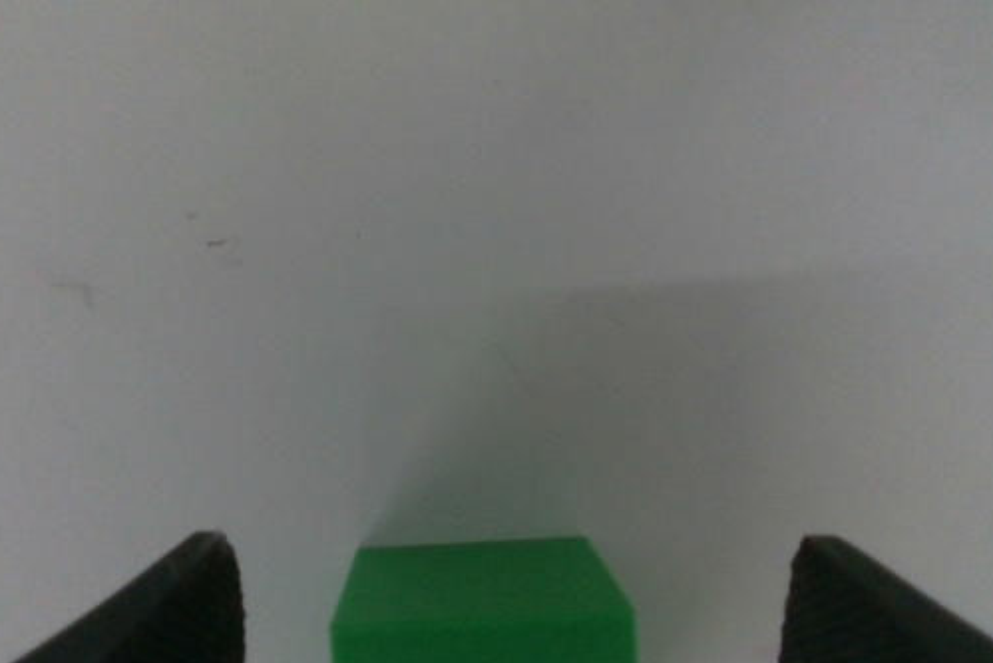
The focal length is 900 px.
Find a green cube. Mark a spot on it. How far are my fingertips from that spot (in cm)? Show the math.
Where the fingertips would meet: at (516, 596), depth ≈ 11.9 cm
Green cube: at (480, 626), depth ≈ 15.5 cm
Ahead = object depth − fingertip depth = 15.5 − 11.9 = 3.6 cm
Right of the fingertips ≈ -0.4 cm
Down from the fingertips ≈ 1.5 cm
Distance = √(ahead² + right² + down²) = √(3.6² + (-0.4)² + 1.5²) = 3.9 cm
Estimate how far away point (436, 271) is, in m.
0.192
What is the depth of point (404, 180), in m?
0.191
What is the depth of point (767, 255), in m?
0.192
